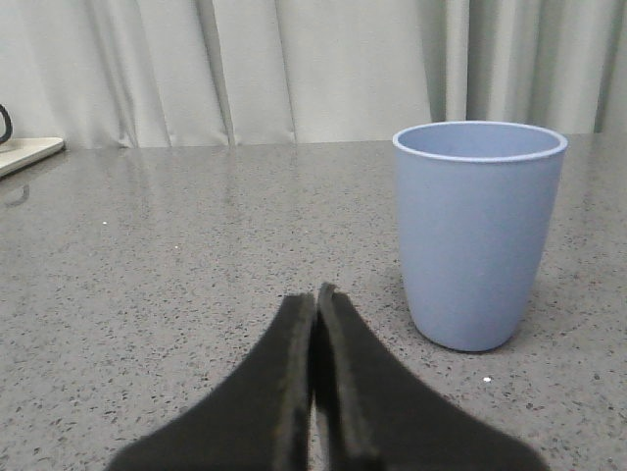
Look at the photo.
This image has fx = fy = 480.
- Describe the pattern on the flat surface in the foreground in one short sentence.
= It is grey-brown with fine dark and light speckles.
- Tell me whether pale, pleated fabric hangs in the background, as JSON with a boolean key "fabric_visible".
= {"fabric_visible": true}
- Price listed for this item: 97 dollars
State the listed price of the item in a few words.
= 97 dollars
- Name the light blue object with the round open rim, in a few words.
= a cup
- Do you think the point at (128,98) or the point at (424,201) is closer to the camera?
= point at (424,201)
